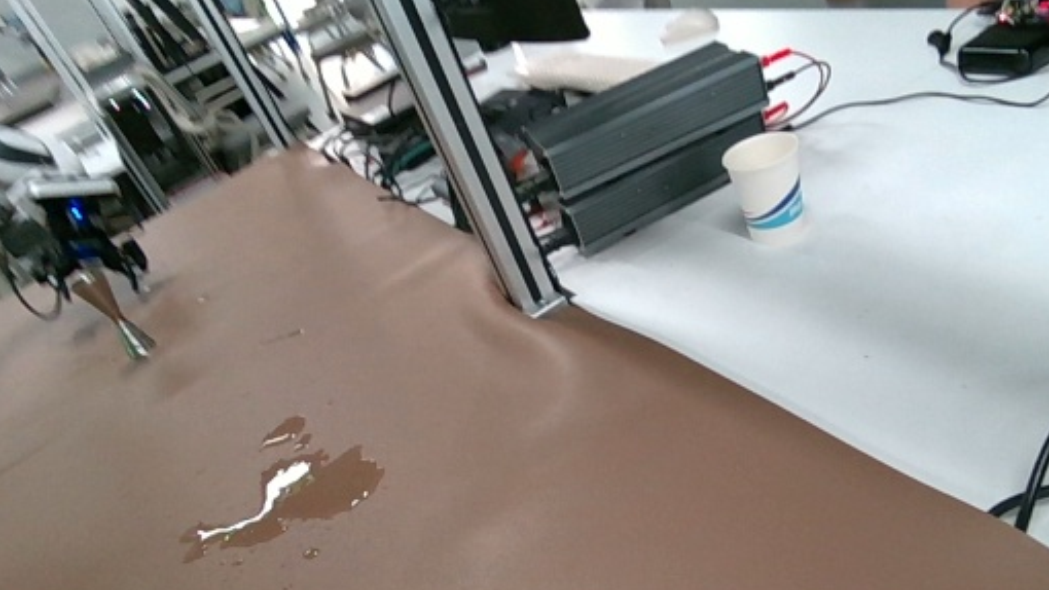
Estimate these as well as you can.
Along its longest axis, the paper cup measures 103 mm.
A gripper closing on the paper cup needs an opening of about 58 mm.
